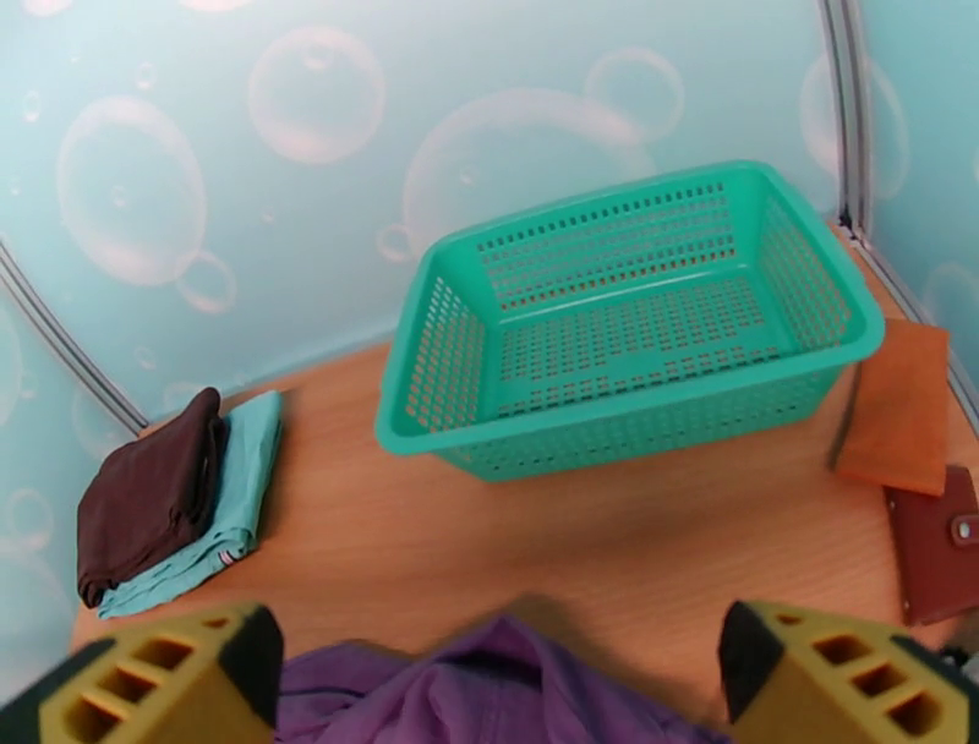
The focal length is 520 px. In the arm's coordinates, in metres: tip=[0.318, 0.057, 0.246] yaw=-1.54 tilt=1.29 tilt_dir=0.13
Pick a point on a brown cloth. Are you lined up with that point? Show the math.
Brown cloth: pixel (895, 443)
Going straight down, the gripper lands at: (635, 730)
Gap right in the picture: about 0.208 m
Gap up in the picture: about 0.133 m
Picture right, in the arm's axes = (cos(yaw), sin(yaw)) = (cos(-1.54), sin(-1.54)) = (0.031, -1.000)
Picture up, in the arm's axes = (-sin(yaw), cos(yaw)) = (1.000, 0.031)
Move = gap right * picture right + gap up * picture up = 0.208 * (0.031, -1.000) + 0.133 * (1.000, 0.031) = (0.139, -0.204) m
Goal = tip + move = (0.318, 0.057) + (0.139, -0.204) = (0.457, -0.147) m
Length of the move = sqrt(0.139^2 + (-0.204)^2) = 0.247 m
Lined up (within 0.02 m)? 0.247 >= 0.02, so no
